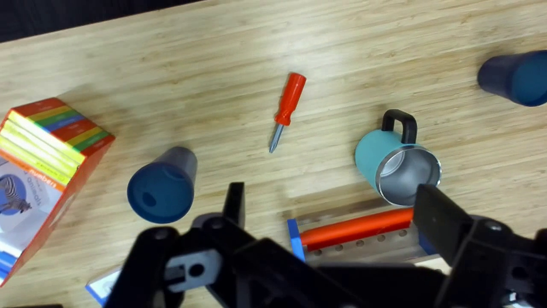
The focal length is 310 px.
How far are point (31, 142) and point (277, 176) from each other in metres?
0.362

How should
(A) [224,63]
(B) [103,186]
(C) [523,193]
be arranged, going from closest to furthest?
(A) [224,63]
(B) [103,186]
(C) [523,193]

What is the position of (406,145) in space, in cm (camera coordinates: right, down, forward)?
(19.2, -1.5, 45.1)

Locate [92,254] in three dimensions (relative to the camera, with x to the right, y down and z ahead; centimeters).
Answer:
(-34.0, 18.7, 59.2)

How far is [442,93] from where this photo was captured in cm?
52.8

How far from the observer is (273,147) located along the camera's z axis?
0.527 m

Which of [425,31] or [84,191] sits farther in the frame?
[84,191]

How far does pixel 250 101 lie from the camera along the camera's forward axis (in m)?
0.511

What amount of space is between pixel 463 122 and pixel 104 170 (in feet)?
2.055

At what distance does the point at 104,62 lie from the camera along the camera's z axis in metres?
0.477

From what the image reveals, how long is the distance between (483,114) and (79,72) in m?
0.666

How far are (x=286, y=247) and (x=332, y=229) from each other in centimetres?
11.8

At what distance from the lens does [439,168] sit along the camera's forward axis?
0.453 meters

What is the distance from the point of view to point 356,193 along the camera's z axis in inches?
22.92

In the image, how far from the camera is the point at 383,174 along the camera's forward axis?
50.0cm

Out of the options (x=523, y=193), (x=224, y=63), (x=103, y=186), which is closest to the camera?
(x=224, y=63)

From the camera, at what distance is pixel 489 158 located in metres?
0.576

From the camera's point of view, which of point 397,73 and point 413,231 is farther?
point 413,231

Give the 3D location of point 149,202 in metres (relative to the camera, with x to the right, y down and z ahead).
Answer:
(-0.172, 0.066, 0.436)

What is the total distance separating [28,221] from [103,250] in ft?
0.451

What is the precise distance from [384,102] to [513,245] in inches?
17.54

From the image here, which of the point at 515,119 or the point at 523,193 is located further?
the point at 523,193

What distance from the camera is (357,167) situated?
1.814ft
